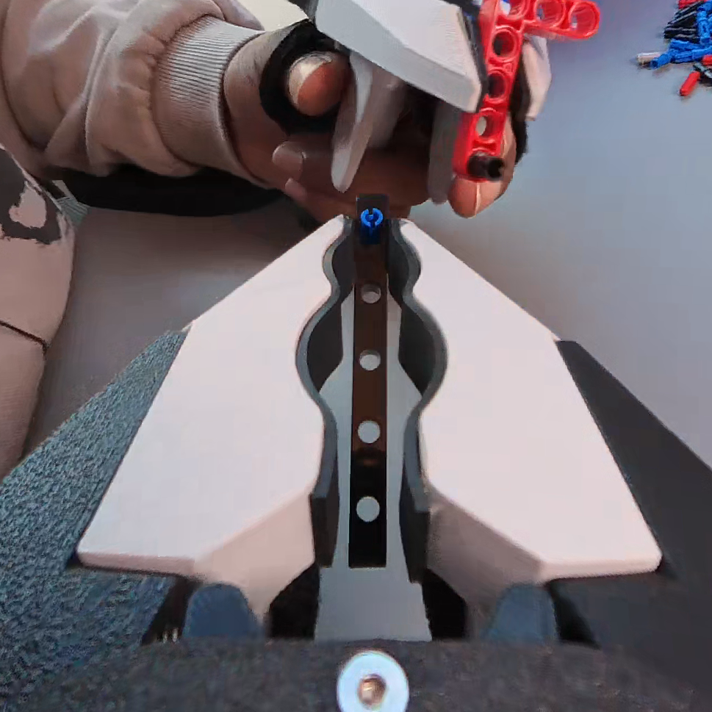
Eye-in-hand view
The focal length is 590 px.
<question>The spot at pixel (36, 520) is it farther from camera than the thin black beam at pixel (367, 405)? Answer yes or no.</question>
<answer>no</answer>
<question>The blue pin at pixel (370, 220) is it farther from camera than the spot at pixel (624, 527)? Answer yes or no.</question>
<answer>yes</answer>
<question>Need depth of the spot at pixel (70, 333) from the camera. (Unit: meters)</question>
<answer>0.303 meters or so.</answer>
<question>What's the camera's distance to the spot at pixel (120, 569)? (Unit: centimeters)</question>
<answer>It's about 6.8 centimeters away.</answer>
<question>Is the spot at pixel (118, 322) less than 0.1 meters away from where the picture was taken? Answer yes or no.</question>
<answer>no</answer>
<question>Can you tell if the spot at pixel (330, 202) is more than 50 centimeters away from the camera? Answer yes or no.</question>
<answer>no</answer>
